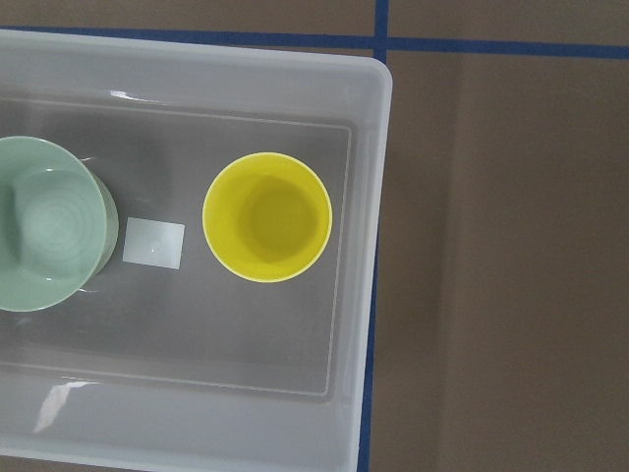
The box at (x=373, y=198) and the point at (x=63, y=267): which one is nearer to the camera? Format: JSON
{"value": "box at (x=373, y=198)"}

Estimate, in the real 3D scene, the distance from the point at (x=352, y=439) to the point at (x=124, y=408). I need it in inches. Format: JSON
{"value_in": 6.9}

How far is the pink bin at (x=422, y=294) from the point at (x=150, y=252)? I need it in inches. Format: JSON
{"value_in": null}

Estimate how far from the lens the upright yellow cup is. I need it in inches. Format: JSON
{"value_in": 13.7}

